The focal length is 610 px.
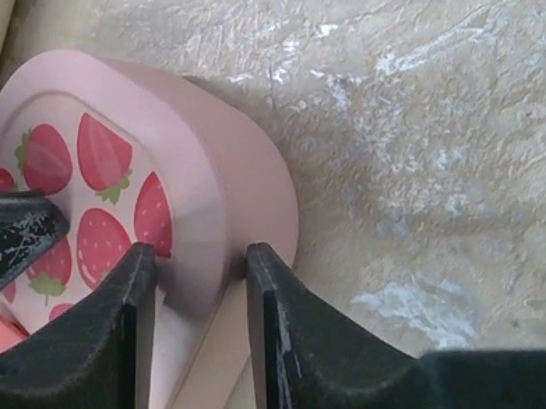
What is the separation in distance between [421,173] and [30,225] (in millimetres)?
104

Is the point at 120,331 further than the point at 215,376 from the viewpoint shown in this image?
No

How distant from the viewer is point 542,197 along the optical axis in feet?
0.50

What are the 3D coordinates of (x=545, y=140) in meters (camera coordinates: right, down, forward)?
(0.064, -0.015, 0.150)

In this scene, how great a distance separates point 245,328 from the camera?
16.3 cm

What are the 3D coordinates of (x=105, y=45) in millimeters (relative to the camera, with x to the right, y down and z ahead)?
(-64, -60, 222)

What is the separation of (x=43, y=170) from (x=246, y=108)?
2.57 inches

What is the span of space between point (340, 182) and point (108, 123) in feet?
0.22

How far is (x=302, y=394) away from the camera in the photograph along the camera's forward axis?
89 mm

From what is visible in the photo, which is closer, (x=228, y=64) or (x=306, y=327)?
(x=306, y=327)

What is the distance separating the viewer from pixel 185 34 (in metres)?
0.20

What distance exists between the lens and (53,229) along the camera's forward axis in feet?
0.52

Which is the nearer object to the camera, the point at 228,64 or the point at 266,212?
the point at 266,212

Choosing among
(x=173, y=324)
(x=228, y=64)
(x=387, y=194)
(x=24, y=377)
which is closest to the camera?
(x=24, y=377)

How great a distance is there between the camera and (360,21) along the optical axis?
6.70 inches

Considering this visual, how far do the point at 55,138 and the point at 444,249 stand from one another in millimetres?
110

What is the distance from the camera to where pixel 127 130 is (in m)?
0.15

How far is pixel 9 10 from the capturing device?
239 mm

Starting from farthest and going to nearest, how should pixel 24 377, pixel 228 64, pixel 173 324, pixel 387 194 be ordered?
1. pixel 228 64
2. pixel 387 194
3. pixel 173 324
4. pixel 24 377

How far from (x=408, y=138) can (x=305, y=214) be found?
0.04m

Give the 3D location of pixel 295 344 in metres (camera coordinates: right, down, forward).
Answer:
(0.003, 0.021, 0.093)

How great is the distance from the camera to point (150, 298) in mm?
136
